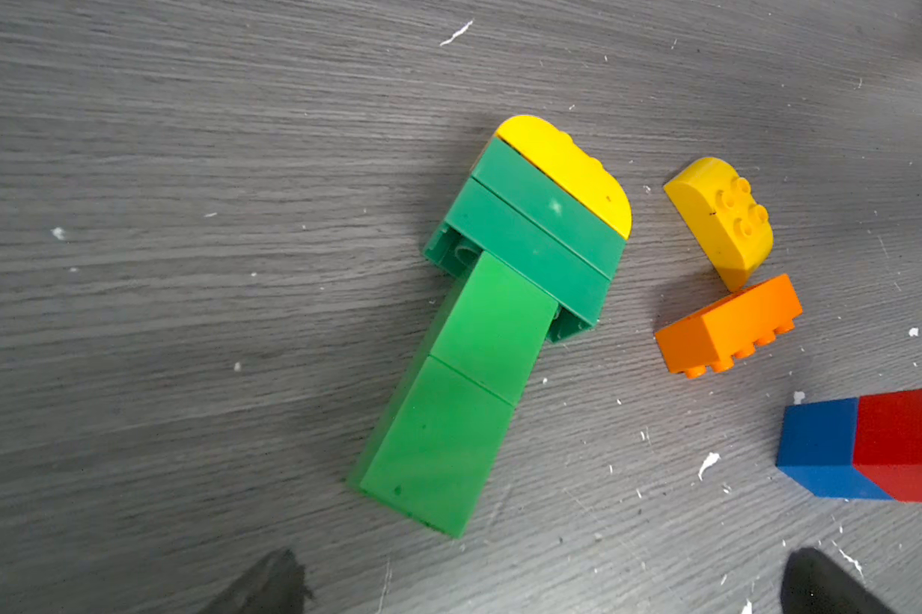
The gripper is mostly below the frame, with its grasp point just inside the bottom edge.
Q1. Is my hand nearer to the loose yellow rounded brick at pixel (724,218) or to the orange brick at pixel (727,323)?
A1. The orange brick

